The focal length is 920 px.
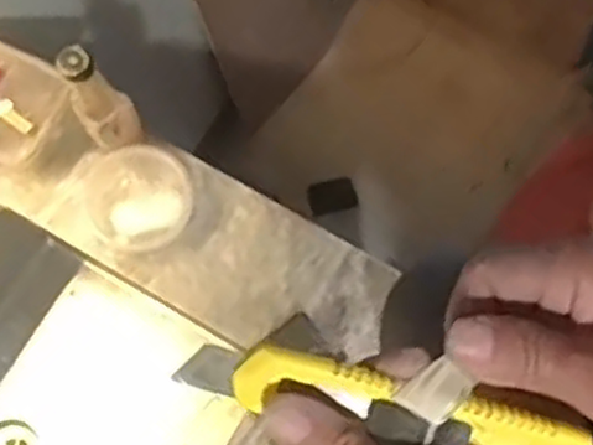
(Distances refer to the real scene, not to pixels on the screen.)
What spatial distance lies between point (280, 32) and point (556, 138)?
25.02 inches

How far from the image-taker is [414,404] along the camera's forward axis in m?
0.316

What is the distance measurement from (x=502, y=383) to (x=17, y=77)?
32.92 inches

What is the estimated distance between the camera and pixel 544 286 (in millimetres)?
326

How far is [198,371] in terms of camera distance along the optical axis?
1.075 feet

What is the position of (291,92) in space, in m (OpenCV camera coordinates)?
(-0.010, -0.293, 2.122)

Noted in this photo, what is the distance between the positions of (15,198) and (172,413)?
393 mm

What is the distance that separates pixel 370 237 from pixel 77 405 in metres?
0.898

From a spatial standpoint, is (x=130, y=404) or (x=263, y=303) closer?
(x=263, y=303)

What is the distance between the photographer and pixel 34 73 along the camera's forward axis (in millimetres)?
1037

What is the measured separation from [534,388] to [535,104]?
1.939 m

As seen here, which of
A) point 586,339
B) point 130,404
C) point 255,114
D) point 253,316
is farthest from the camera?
point 255,114

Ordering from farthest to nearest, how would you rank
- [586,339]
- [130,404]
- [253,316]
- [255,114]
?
1. [255,114]
2. [130,404]
3. [253,316]
4. [586,339]

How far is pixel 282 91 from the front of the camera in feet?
6.928

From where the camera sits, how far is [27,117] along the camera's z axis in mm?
1011

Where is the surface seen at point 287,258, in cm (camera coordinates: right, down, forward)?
(-0.9, 4.0, 102.1)

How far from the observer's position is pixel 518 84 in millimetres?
2154

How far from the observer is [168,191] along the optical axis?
1014 millimetres

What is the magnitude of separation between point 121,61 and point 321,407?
1.170 metres

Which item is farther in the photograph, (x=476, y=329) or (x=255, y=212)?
(x=255, y=212)

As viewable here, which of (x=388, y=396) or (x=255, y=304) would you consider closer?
(x=388, y=396)

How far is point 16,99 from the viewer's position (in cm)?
102.2

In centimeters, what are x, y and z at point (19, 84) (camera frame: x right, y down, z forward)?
(-30.1, -14.8, 103.3)
